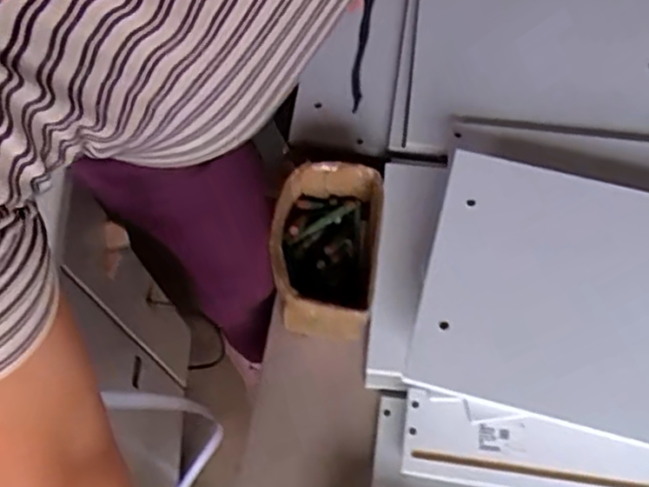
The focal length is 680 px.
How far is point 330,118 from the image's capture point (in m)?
0.991

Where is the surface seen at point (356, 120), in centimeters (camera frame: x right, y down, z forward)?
(4.7, -17.9, 98.8)

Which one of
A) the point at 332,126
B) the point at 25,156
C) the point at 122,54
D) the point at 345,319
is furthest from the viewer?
the point at 332,126

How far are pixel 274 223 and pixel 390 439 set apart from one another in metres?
0.305

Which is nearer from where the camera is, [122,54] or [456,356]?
[122,54]

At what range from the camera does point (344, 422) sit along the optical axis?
0.870 meters

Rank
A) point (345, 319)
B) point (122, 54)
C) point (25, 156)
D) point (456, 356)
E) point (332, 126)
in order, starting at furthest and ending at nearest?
point (332, 126), point (345, 319), point (456, 356), point (122, 54), point (25, 156)

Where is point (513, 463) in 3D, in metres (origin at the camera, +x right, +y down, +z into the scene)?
(0.223, 0.260, 0.801)

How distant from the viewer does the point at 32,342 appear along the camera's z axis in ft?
1.045

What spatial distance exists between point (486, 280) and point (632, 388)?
19.6 centimetres

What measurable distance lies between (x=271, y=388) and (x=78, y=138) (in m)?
0.656

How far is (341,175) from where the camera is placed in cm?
88.4

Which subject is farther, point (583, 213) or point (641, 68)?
point (641, 68)

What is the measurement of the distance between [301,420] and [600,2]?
2.463ft

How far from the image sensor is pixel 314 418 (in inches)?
34.75

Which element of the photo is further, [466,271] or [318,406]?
[318,406]

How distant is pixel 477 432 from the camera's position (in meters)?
0.808

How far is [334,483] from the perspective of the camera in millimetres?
840

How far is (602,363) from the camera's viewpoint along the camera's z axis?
0.767 metres

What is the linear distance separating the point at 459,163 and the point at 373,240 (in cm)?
14.3

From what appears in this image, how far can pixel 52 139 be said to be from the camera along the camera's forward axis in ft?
0.938

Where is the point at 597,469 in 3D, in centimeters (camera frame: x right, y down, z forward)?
(31.9, 26.4, 79.3)

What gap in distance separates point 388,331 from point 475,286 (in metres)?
0.115
